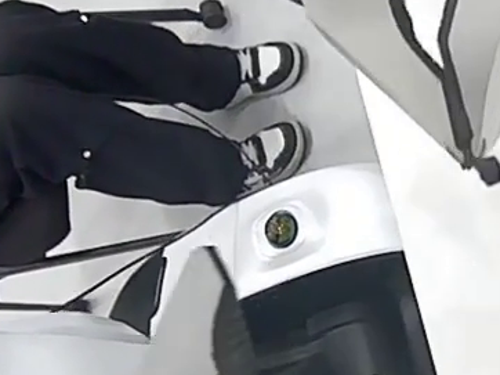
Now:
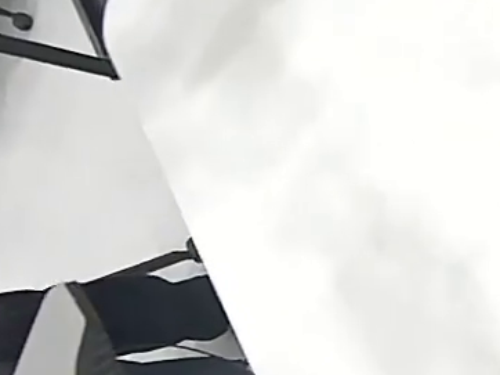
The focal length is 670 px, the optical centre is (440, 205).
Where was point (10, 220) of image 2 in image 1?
out of view
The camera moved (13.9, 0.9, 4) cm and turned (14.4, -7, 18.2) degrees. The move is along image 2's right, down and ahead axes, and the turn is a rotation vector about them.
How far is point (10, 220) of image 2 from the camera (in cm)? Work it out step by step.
In image 1: out of view, so can't triangulate
Depth by eye ≈ 196.2 cm
